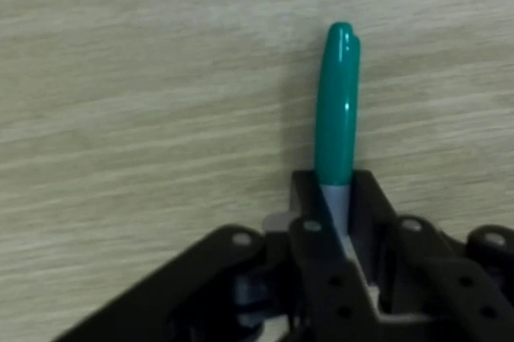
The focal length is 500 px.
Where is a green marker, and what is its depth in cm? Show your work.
Pixel: (336, 107)
Edges: (316, 126), (355, 129)
Size in pixels = sqrt((355 - 316)**2 + (129 - 126)**2) = 39 px
Real size ~ 1.2 cm
Depth = focal length * real size / size in pixels = 500 * 1.2 / 39 = 15.4 cm
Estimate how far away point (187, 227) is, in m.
0.177
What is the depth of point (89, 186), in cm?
17.3
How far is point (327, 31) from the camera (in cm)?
16.4
